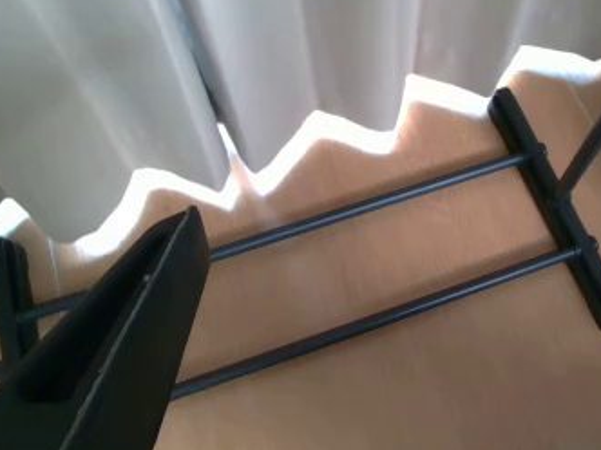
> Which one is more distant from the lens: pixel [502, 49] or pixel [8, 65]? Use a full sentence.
Of the pair pixel [502, 49] and pixel [8, 65], the one farther out is pixel [502, 49].
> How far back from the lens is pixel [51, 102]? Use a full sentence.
The distance from the camera to pixel [51, 102] is 702 mm.
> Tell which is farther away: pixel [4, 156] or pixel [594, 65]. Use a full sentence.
Seen from the camera, of pixel [4, 156] and pixel [594, 65] the further one is pixel [594, 65].
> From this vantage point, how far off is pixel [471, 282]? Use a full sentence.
From where the picture was taken, pixel [471, 282] is about 797 mm away.
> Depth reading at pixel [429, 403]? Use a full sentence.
Relative to the camera, pixel [429, 403] sits at a depth of 746 mm.
